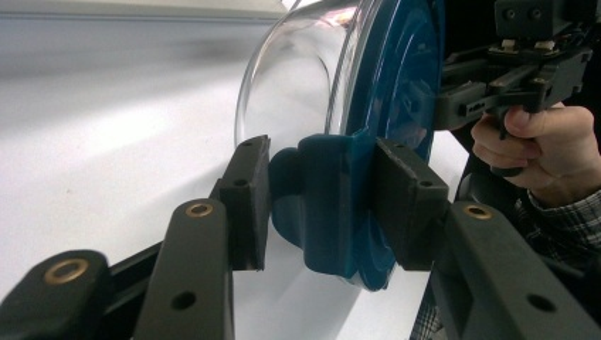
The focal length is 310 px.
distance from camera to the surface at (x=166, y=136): 7.5in
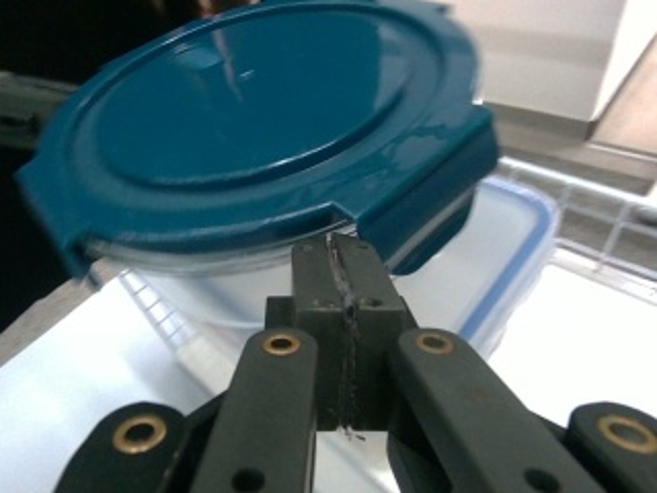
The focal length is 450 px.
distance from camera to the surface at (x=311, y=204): 5.3in
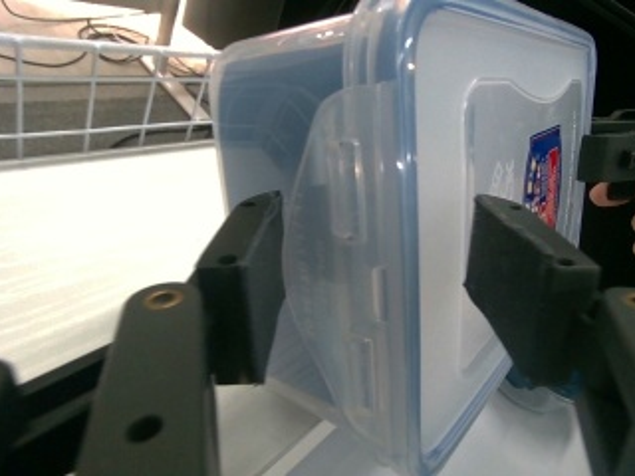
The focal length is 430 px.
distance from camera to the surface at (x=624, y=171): 7.9in
